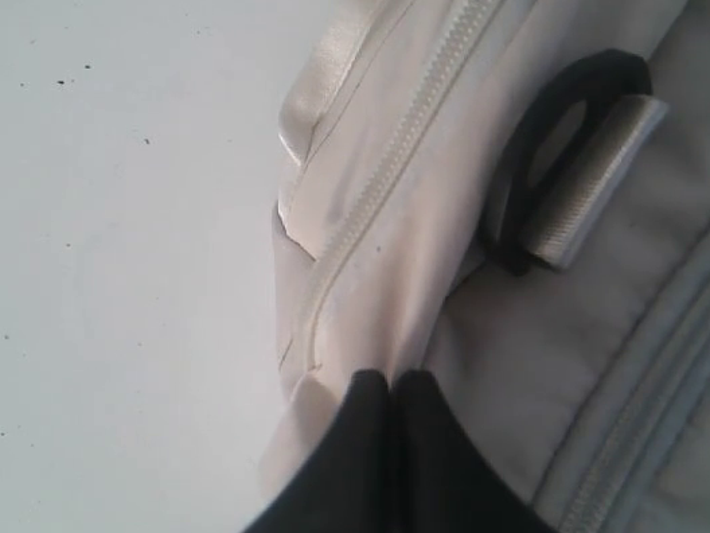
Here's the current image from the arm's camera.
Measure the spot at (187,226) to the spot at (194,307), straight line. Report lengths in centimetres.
Best guess: 4.3 centimetres.
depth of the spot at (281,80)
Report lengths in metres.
Roughly 0.347 metres from the viewpoint.
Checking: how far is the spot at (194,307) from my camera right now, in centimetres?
It's roughly 35.7 centimetres from the lens.
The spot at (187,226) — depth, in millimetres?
I'd estimate 358 millimetres.
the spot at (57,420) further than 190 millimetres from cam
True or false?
true
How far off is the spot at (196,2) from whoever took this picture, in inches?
Looks like 14.1 inches.
